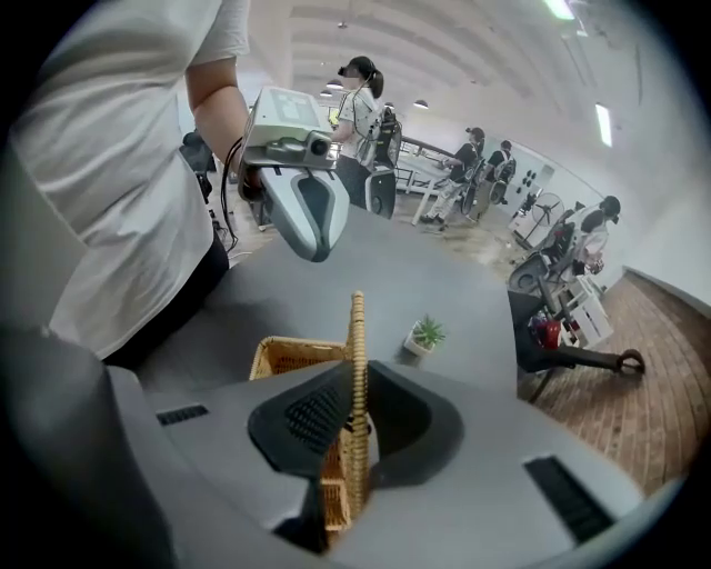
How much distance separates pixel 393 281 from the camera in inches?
18.07

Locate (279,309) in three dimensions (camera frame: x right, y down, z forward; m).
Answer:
(-0.177, 0.061, 0.342)

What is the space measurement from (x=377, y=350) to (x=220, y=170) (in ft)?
12.134

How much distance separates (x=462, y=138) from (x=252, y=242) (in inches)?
195.94

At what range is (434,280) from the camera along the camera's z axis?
1.628ft

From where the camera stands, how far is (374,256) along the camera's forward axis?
0.515 meters

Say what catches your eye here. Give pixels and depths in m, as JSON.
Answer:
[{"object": "box", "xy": [291, 356], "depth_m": 0.238}]

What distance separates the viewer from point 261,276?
1.268 feet

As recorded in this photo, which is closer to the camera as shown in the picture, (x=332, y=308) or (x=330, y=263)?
(x=332, y=308)

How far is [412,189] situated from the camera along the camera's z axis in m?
3.171

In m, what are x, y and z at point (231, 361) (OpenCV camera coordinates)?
(-0.241, 0.150, 0.250)

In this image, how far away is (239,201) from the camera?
2005mm

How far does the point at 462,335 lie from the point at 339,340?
1.019 feet

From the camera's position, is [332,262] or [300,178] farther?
[332,262]

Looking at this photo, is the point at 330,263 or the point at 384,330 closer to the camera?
the point at 384,330

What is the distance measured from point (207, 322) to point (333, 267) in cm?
33.4

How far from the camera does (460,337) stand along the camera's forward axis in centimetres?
37.8

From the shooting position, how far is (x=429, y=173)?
1.922 m
